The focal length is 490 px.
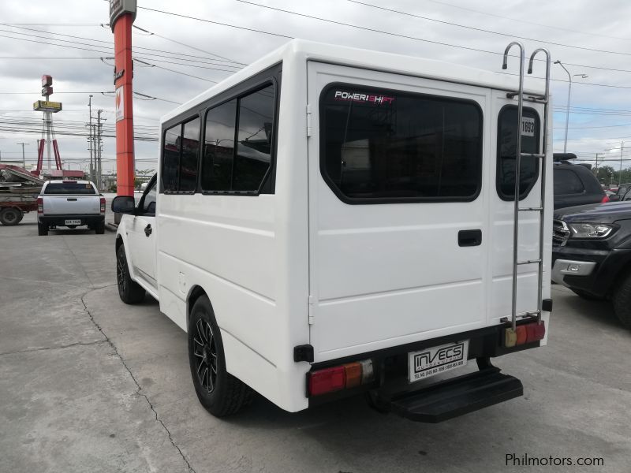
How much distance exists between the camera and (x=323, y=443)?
3.07 m

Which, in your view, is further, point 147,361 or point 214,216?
point 147,361

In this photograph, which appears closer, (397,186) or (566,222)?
(397,186)

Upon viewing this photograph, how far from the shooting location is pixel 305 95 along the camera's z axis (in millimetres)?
2404

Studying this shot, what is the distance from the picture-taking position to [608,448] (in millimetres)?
3010

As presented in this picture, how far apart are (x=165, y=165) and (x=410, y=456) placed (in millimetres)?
3209

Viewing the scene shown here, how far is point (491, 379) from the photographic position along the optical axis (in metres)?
3.10

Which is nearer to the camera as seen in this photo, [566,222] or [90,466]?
[90,466]

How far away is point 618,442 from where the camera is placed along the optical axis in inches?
121

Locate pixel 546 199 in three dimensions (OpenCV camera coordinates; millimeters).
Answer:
(1528, -242, 3252)

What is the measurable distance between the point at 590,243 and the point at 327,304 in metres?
4.16

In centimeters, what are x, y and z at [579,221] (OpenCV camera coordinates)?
(300, -17, 559)

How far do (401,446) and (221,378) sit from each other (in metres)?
1.21

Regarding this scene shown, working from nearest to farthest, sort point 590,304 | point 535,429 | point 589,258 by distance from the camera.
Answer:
point 535,429 < point 589,258 < point 590,304

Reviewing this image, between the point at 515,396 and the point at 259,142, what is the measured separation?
83.3 inches

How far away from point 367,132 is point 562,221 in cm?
416

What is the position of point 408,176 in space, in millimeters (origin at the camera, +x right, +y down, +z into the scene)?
(527, -340, 2777)

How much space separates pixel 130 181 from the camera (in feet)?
55.4

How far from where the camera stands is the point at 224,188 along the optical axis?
10.3ft

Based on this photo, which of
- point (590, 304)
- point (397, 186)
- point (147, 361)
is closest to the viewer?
point (397, 186)

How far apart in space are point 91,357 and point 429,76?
3.89 m

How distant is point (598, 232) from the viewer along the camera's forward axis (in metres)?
5.40

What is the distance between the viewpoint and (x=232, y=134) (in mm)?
3057
